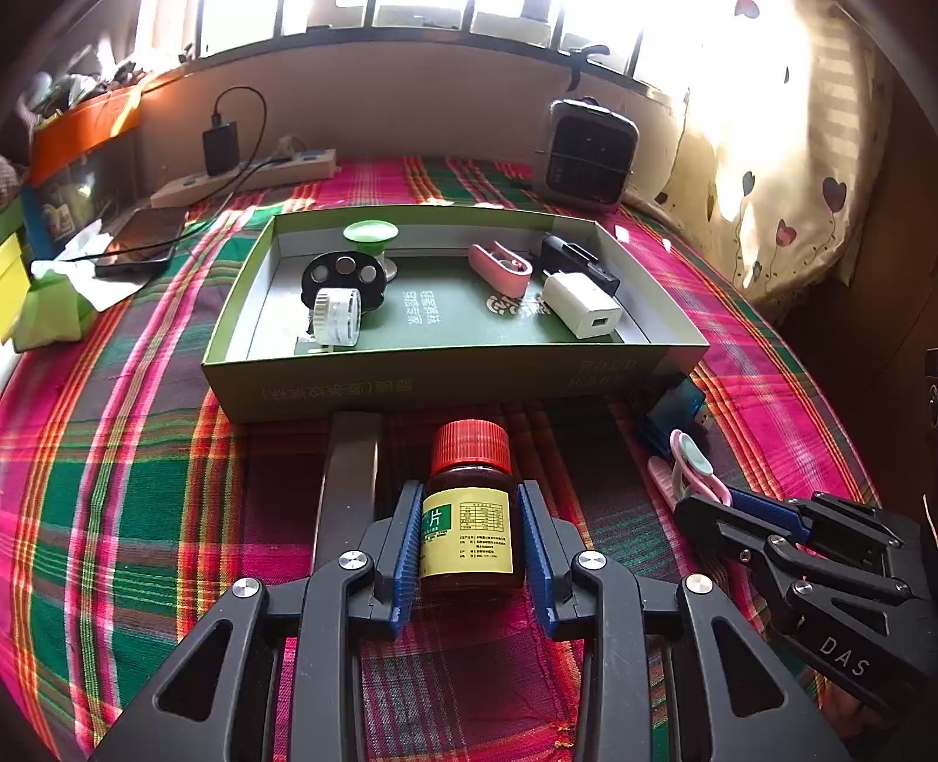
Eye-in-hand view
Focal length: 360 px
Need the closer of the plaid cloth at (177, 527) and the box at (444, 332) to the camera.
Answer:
the plaid cloth
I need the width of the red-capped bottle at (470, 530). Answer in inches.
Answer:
1.1 in
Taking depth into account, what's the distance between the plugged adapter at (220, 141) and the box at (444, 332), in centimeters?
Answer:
41.6 cm
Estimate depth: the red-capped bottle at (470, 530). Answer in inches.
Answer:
3.7 in
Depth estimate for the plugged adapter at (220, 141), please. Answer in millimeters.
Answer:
279 mm
